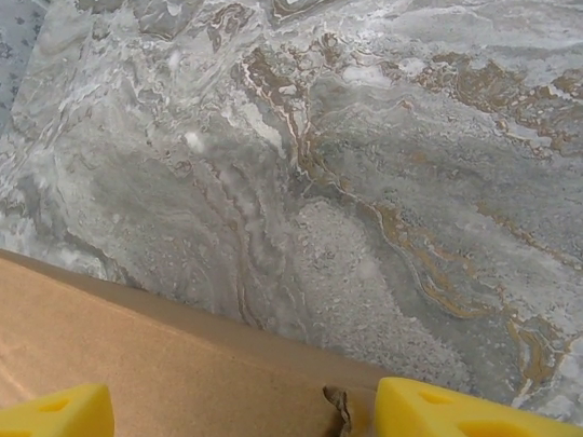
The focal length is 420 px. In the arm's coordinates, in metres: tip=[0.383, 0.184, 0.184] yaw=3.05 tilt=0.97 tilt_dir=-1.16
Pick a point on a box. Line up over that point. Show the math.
Box: at (231, 410)
Where the gripper would land: (266, 400)
Error right in the image ≈ -0.010 m
Error up in the image ≈ -0.002 m
Image right, in the arm's axes = (cos(yaw), sin(yaw)) = (cos(3.05), sin(3.05)) = (-0.996, 0.091)
Image up, in the arm's axes = (-sin(yaw), cos(yaw)) = (-0.091, -0.996)
Move = error right × image right + error up × image up = -0.010 × (-0.996, 0.091) + (-0.002) × (-0.091, -0.996) = (0.010, 0.001) m
Goal = tip + move = (0.383, 0.184) + (0.010, 0.001) = (0.393, 0.185) m
Length of the move = √(0.010² + 0.001²) = 0.010 m
Lined up before the move (within 0.02 m)? 0.010 < 0.02, so yes
